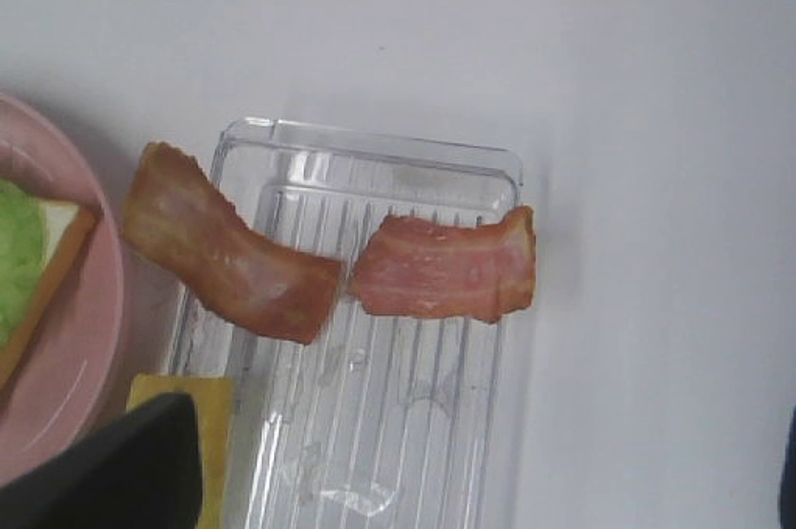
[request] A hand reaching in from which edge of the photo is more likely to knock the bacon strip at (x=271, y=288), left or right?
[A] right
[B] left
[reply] [B] left
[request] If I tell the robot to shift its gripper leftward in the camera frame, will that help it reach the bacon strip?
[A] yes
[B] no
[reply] [A] yes
